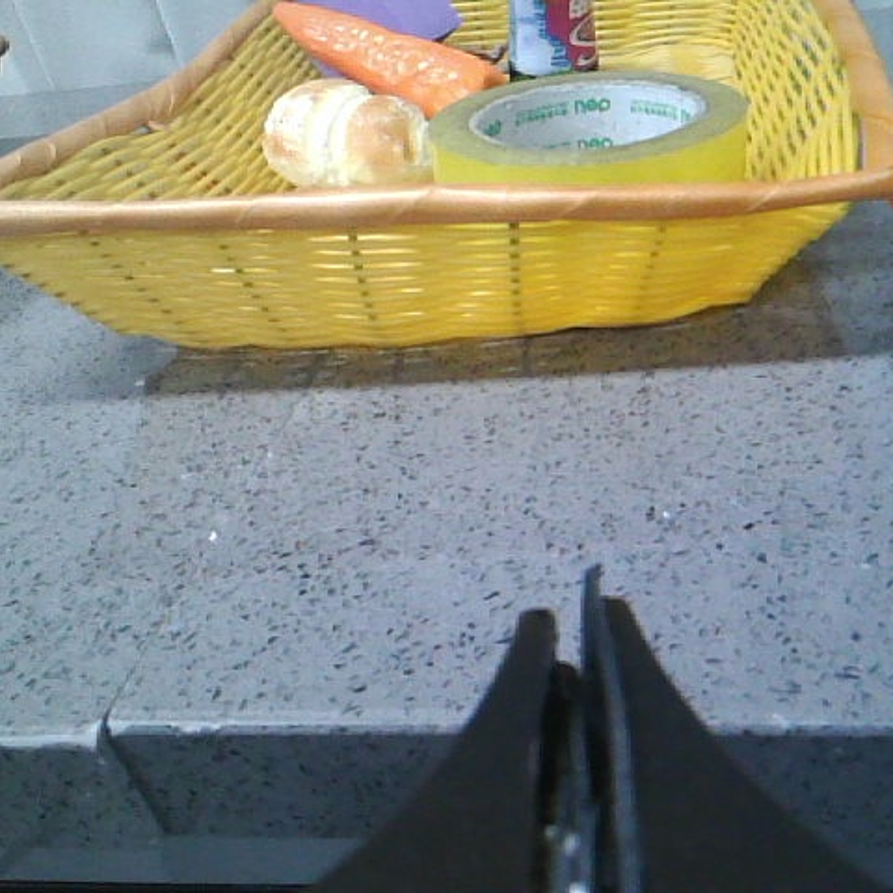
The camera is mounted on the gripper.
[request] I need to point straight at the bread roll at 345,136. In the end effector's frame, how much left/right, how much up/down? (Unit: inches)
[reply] left: 3.7 in, up: 1.9 in
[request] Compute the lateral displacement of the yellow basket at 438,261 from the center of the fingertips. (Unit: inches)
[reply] left: 1.6 in
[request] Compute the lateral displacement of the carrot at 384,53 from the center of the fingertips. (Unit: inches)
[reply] left: 3.5 in
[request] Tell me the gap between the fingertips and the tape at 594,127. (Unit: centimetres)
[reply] ~28.9 cm
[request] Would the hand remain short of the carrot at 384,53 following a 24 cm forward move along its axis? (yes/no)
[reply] yes
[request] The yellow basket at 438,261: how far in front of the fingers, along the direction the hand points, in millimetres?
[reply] ~180 mm
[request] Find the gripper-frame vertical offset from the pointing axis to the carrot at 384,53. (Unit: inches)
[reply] up: 3.3 in
